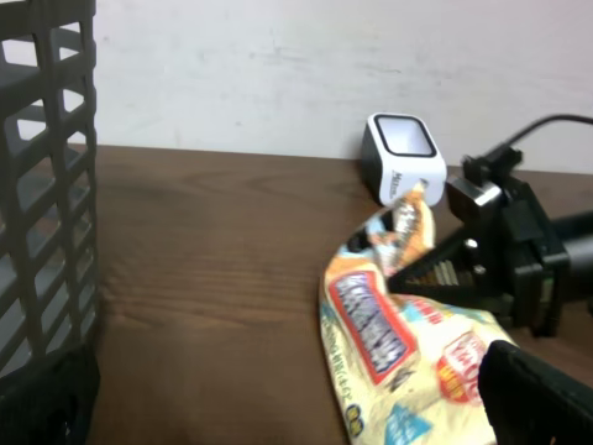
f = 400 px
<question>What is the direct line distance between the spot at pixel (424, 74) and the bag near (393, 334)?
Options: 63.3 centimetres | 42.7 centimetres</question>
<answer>42.7 centimetres</answer>
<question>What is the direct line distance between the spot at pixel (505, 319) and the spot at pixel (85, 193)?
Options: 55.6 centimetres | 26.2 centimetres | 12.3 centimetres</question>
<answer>26.2 centimetres</answer>
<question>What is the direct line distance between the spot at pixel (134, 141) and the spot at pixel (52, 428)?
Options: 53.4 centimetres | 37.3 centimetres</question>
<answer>53.4 centimetres</answer>
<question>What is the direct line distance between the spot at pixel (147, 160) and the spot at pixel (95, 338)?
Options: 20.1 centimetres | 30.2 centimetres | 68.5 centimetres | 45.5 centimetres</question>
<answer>30.2 centimetres</answer>
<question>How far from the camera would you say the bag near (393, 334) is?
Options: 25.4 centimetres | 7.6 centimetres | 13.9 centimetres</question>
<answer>25.4 centimetres</answer>
